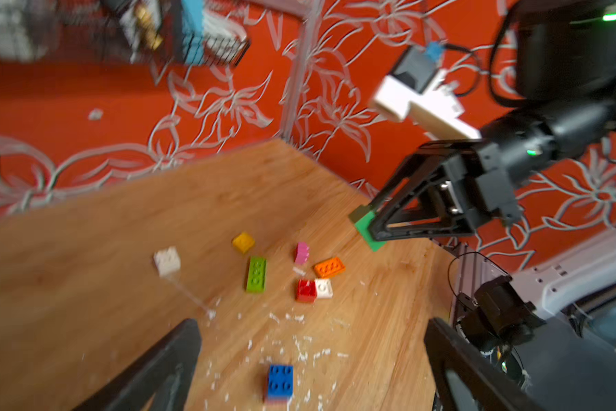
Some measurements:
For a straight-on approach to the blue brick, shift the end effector 4.0 centimeters left and 24.9 centimeters down.
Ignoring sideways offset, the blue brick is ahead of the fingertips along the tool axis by 10.8 centimeters.
